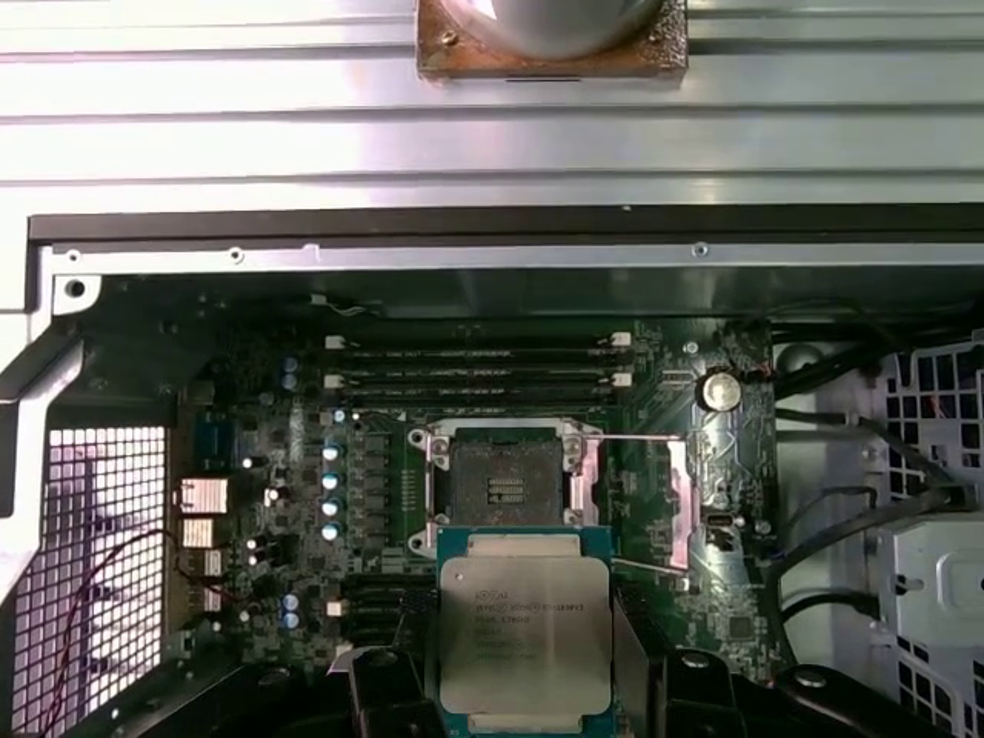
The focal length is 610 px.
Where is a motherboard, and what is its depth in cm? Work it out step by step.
Pixel: (380, 434)
Edges: (228, 490), (775, 499)
Size in pixels = sqrt((775 - 228)^2 + (499 - 490)^2) = 547 px
True size ≈ 28.2 cm
Depth = focal length * true size / size in pixels = 610 * 28.2 / 547 = 31.4 cm
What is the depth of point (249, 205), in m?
0.355
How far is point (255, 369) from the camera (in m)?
0.330
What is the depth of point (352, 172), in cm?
35.5
